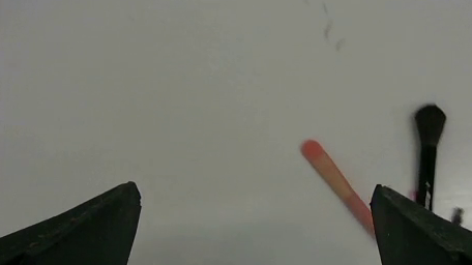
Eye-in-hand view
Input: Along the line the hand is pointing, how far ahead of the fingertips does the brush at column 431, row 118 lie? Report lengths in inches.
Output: About 5.0 inches along the axis.
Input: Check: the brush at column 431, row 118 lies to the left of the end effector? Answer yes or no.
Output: no
